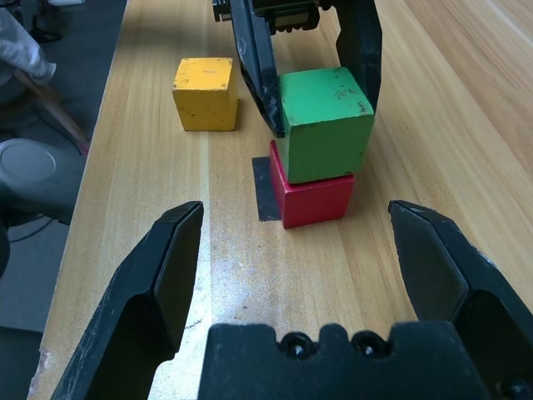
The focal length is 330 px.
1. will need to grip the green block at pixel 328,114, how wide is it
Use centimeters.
approx. 4.1 centimeters
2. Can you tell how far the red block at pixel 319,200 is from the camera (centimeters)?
approx. 18.8 centimeters
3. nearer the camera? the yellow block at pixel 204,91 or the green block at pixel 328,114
the green block
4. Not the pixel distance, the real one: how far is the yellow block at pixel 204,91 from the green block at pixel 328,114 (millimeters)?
approx. 113 millimeters
